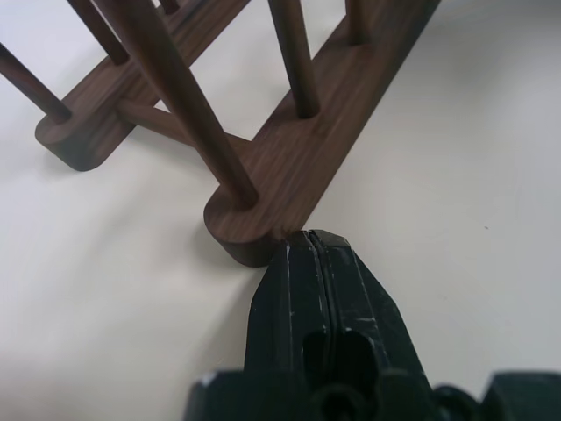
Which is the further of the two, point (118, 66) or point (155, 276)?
point (118, 66)

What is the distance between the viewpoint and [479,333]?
83 millimetres

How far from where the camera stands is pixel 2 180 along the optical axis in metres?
0.159

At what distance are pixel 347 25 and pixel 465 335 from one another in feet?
0.374

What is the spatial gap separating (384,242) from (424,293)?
1.8cm

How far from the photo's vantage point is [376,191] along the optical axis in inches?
4.30

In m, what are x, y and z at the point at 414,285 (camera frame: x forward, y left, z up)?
(0.091, -0.035, -0.019)

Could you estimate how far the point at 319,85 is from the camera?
0.391ft

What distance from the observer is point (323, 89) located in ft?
0.386

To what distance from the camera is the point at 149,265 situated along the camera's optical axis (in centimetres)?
11.5

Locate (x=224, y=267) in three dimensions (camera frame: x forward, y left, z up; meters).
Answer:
(0.109, 0.017, -0.017)

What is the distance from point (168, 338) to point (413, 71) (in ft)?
0.419

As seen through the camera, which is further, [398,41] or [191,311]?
[398,41]

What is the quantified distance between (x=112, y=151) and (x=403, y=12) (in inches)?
5.29

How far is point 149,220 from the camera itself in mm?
126

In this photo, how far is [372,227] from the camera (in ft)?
0.338

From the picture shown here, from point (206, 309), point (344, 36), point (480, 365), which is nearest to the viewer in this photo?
point (480, 365)

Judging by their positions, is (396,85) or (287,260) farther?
(396,85)

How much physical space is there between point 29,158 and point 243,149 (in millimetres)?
122

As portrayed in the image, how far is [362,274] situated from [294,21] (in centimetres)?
6.6

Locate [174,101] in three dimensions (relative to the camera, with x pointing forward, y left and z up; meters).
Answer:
(0.069, 0.021, 0.022)

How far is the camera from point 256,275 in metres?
0.106

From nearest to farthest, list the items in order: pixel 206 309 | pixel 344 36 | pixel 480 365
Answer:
pixel 480 365
pixel 206 309
pixel 344 36
